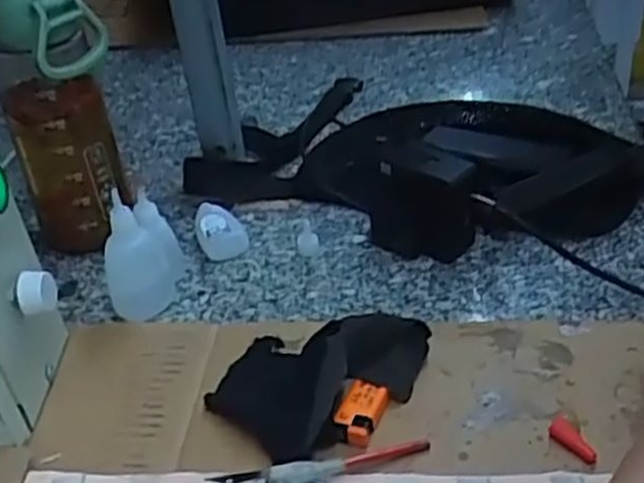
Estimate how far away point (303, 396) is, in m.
0.460
